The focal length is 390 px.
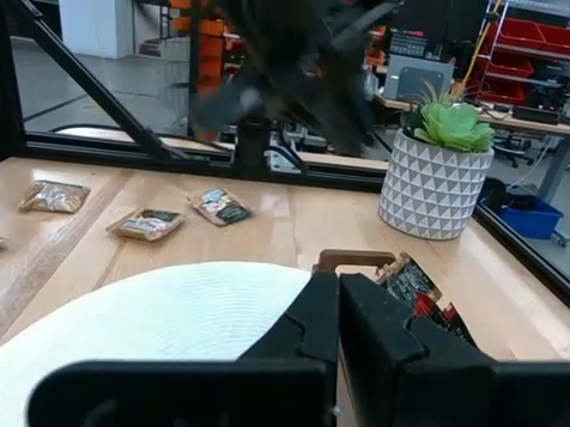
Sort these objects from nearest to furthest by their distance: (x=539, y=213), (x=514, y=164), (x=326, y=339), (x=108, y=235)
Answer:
1. (x=326, y=339)
2. (x=108, y=235)
3. (x=539, y=213)
4. (x=514, y=164)

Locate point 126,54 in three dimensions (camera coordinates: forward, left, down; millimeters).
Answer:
(4704, 1913, -1923)

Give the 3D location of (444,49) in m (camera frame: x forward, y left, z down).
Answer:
(3.414, -1.446, -1.483)

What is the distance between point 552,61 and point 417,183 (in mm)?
3923

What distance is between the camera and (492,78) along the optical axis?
340.8 cm

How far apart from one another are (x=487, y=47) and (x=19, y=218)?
395.1 centimetres

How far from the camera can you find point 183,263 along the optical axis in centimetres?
40.1

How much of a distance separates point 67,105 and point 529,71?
4.071 metres

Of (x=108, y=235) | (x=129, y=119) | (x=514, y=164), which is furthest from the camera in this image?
(x=514, y=164)

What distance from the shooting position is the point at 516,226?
2.481m

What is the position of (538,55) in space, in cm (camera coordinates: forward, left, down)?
(337.2, -229.3, -143.1)

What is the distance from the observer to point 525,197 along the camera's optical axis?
2.583m

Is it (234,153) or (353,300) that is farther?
(234,153)

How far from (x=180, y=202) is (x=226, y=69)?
200.4 cm

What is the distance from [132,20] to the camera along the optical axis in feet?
14.861

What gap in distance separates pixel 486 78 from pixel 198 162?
142.50 inches

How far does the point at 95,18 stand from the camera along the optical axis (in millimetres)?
4429

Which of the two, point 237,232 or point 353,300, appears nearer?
point 353,300

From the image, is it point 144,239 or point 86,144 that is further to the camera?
point 86,144

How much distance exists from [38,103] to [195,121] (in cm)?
365.0

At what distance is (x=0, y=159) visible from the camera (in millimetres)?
570

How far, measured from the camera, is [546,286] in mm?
454

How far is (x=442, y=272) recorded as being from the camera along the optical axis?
453 mm
